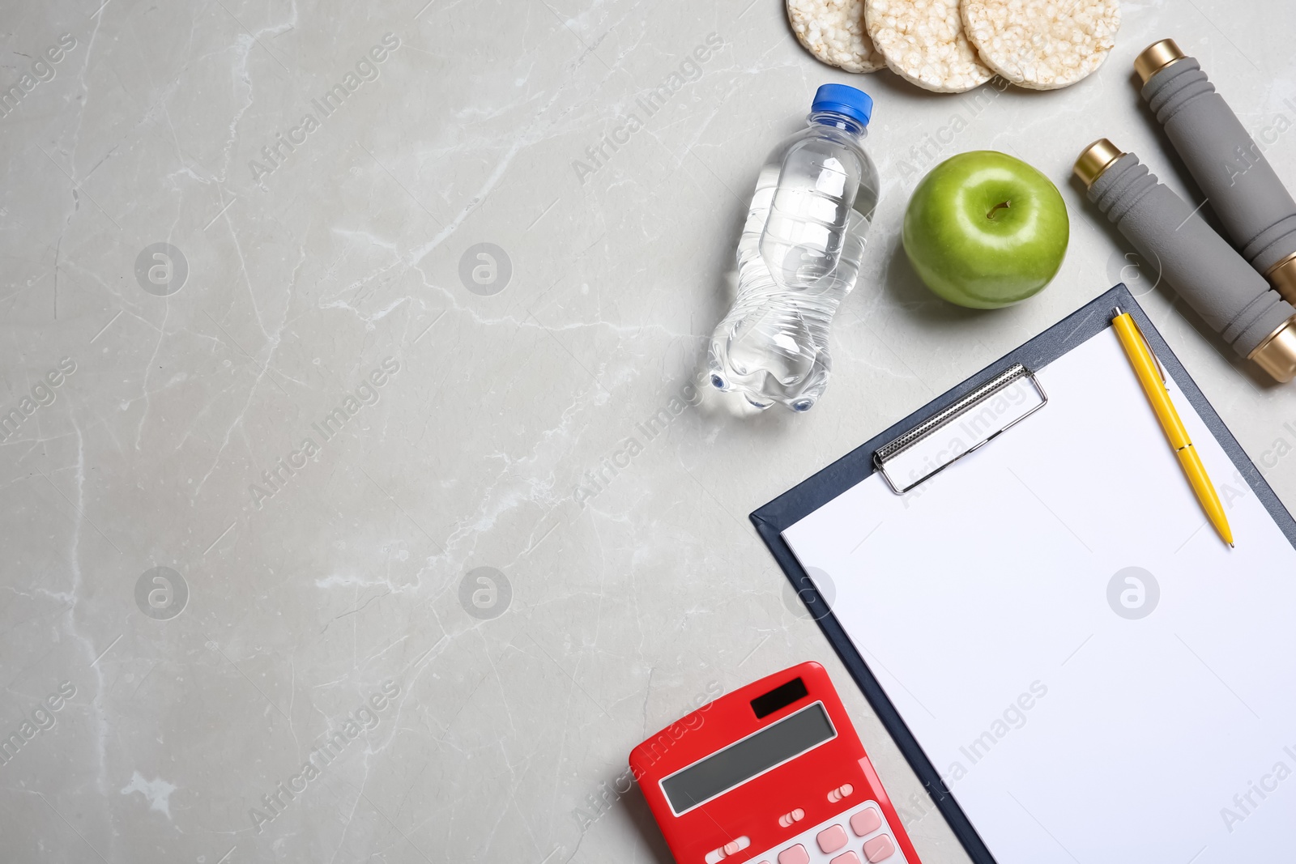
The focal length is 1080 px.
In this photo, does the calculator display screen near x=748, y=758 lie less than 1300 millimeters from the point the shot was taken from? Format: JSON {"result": true}
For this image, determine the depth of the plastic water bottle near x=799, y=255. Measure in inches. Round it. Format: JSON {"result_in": 23}
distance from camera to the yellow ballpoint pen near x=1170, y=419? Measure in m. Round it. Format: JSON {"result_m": 0.57}
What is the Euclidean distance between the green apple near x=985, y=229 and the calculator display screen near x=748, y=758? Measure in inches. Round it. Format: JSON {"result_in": 11}
